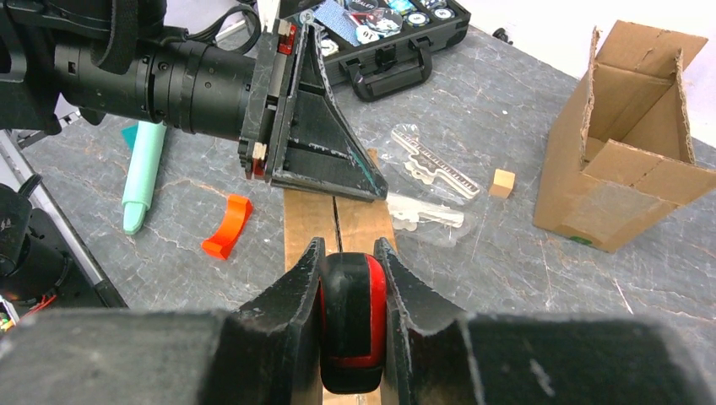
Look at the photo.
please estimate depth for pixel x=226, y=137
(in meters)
0.239

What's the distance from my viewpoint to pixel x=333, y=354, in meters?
0.097

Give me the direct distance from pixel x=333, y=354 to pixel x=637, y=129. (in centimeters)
52.9

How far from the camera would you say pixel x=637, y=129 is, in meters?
0.458

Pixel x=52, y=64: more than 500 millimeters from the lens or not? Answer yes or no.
No.

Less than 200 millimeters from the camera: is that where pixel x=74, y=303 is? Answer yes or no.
No.

